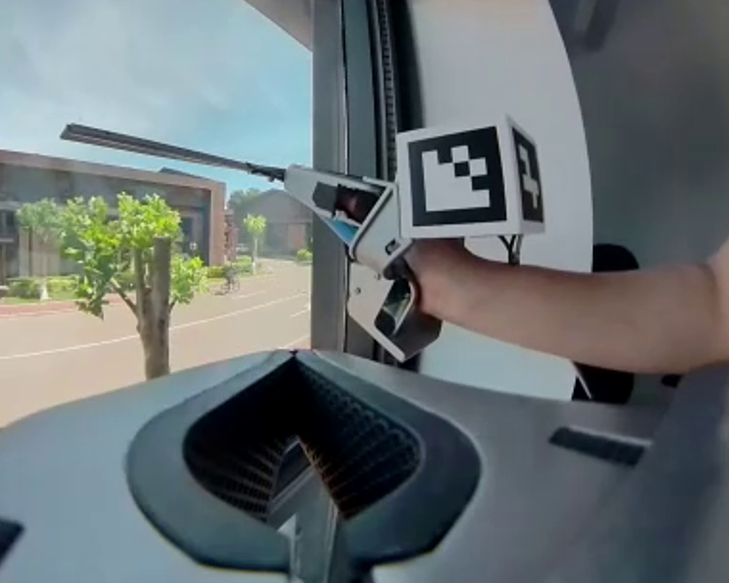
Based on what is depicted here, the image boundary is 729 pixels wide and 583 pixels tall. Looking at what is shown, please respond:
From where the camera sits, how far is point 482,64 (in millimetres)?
366

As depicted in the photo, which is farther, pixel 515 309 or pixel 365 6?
pixel 365 6

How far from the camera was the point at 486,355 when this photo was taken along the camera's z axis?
0.491 m

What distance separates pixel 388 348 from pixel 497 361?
1.105 feet

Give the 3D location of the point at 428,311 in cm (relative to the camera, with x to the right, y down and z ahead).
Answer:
(4.6, 1.5, 21.9)

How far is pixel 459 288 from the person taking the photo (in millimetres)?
201

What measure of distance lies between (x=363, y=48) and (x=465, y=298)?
0.438 meters

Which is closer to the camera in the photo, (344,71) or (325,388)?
(325,388)

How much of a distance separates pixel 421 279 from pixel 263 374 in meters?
0.139

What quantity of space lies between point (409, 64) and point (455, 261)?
1.346 ft

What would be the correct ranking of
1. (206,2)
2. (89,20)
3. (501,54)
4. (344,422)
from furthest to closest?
1. (501,54)
2. (206,2)
3. (89,20)
4. (344,422)

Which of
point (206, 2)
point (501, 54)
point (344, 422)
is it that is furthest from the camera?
point (501, 54)

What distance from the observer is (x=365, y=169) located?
1.407 ft

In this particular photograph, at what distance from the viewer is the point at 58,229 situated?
0.651 feet

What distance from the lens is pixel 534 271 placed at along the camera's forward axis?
21.0cm

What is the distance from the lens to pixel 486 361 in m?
0.493

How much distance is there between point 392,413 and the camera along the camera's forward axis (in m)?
0.079

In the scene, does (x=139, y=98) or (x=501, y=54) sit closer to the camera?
(x=139, y=98)

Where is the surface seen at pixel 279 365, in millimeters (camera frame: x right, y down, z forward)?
(-28, 26, 98)

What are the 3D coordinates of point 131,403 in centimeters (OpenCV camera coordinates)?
(-5.9, 3.4, 6.3)

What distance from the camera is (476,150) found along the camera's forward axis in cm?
14.2

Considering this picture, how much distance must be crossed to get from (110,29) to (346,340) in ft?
1.995

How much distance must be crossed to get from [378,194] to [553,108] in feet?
1.196
